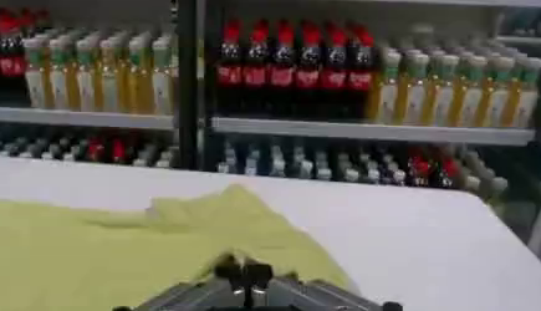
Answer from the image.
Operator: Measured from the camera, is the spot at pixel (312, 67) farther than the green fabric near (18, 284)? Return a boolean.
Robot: true
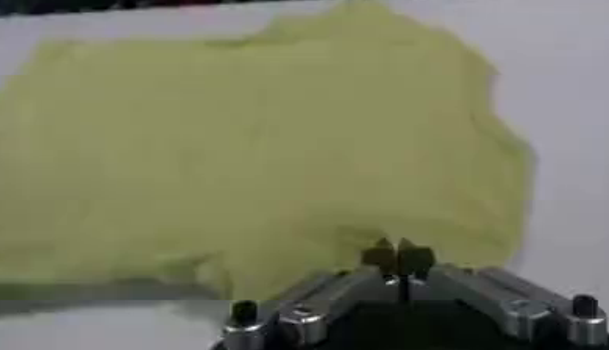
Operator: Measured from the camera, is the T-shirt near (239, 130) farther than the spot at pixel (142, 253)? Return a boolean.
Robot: true
